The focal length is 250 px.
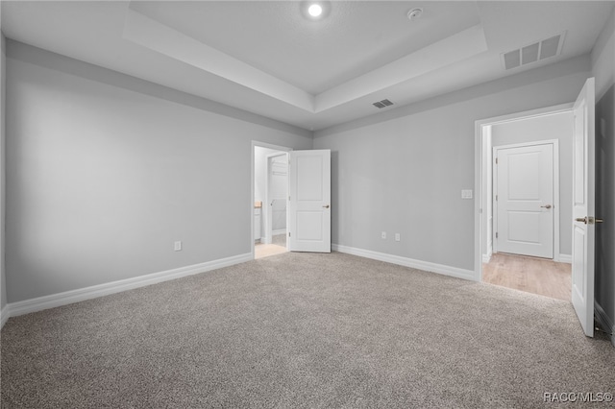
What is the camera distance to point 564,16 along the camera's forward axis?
202 centimetres

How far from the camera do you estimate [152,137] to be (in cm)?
317

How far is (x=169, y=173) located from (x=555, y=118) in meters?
6.36

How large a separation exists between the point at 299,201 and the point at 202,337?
330 centimetres

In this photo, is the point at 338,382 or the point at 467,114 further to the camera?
the point at 467,114

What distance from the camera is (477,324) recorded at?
2.17 m

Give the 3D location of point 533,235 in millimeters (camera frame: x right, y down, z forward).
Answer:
(4148, 572, 4625)

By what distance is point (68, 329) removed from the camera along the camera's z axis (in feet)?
6.86

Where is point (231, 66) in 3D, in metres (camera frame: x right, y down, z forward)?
(-0.93, -1.69, 3.08)

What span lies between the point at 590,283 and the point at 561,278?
2.02 metres

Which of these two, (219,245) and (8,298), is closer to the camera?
(8,298)

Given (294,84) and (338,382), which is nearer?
(338,382)

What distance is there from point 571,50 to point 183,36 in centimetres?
389

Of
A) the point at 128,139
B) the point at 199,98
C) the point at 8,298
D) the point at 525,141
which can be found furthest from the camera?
the point at 525,141

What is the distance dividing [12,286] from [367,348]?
3.19 metres

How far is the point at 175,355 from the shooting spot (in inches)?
68.9

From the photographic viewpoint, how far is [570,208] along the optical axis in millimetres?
4305

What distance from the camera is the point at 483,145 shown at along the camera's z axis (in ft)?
14.8

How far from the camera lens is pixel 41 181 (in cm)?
245

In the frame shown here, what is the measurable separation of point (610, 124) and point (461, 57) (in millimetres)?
1355

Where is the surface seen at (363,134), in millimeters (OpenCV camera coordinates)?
(1008, -1249, 4523)

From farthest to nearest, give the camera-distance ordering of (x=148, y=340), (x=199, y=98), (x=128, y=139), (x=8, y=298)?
(x=199, y=98), (x=128, y=139), (x=8, y=298), (x=148, y=340)

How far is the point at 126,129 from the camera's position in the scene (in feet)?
9.71
